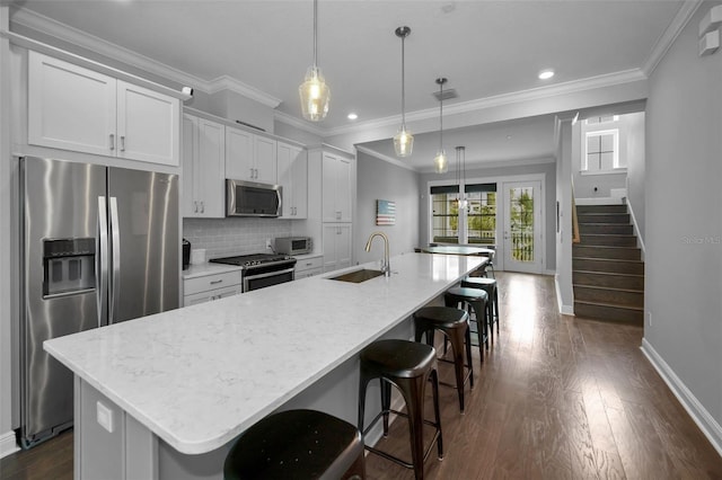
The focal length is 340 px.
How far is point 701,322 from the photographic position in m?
2.20

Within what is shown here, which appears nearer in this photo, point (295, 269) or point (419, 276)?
point (419, 276)

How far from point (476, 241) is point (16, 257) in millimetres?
8772

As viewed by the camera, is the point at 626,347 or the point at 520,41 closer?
the point at 520,41

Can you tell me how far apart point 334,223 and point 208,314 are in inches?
136

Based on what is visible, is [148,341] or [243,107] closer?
[148,341]

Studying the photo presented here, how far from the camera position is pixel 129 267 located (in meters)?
2.40

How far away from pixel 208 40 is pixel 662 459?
4303mm

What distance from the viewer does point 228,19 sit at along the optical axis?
104 inches

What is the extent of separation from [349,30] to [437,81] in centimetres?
131

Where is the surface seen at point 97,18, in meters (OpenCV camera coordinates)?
(-2.01, -1.70, 2.59)

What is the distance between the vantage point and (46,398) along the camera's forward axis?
2.06 metres

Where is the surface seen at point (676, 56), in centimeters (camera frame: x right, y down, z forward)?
(246, -143, 264)

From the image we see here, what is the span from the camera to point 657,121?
3068 millimetres

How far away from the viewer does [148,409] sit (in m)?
0.80

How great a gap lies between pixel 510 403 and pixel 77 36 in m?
4.42

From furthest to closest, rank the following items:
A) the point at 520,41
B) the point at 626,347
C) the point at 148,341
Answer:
the point at 626,347, the point at 520,41, the point at 148,341

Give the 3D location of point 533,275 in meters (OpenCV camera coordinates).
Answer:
(4.13, 0.85, 8.12)

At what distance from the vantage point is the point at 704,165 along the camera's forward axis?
2166 mm

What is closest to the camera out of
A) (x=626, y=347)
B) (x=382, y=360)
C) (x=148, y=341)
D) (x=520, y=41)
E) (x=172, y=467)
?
(x=172, y=467)

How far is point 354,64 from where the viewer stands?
338 cm

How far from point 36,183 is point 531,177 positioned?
889 centimetres

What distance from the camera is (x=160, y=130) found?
271 cm
